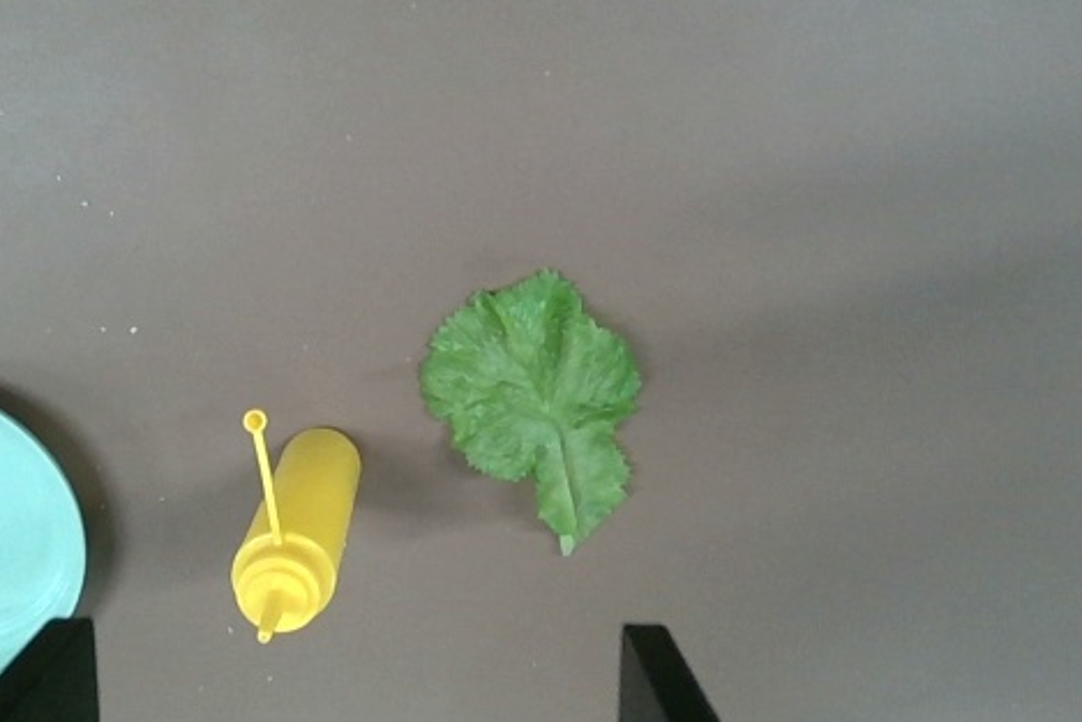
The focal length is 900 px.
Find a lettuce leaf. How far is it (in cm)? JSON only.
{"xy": [529, 384], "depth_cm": 51.3}
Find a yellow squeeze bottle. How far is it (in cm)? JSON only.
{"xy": [284, 570], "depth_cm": 39.1}
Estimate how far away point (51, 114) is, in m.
0.496
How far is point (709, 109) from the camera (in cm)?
48.8
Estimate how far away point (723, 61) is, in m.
0.482
